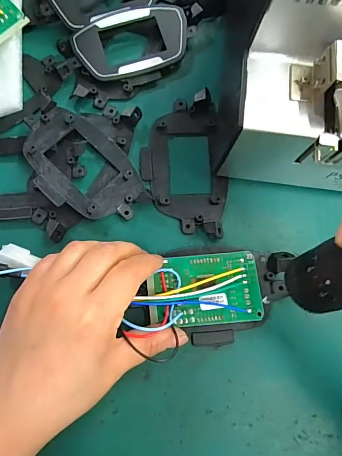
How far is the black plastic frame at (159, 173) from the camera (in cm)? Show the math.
Edge pixels: (194, 96), (220, 239)
Real size: about 11.8 cm
Apparent size = sqrt((220 - 194)^2 + (239 - 96)^2) = 145 px
Focal length: about 350 px
Distance = focal length * real size / apparent size = 350 * 11.8 / 145 = 28.5 cm
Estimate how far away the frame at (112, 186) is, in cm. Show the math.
Edge pixels: (32, 129), (132, 214)
Real size: about 10.6 cm
Apparent size = sqrt((132 - 32)^2 + (214 - 129)^2) = 131 px
Distance = focal length * real size / apparent size = 350 * 10.6 / 131 = 28.3 cm
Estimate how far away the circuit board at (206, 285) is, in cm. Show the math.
Edge pixels: (132, 304), (261, 293)
Real size: about 9.3 cm
Apparent size = sqrt((261 - 132)^2 + (304 - 293)^2) = 129 px
Distance = focal length * real size / apparent size = 350 * 9.3 / 129 = 25.2 cm
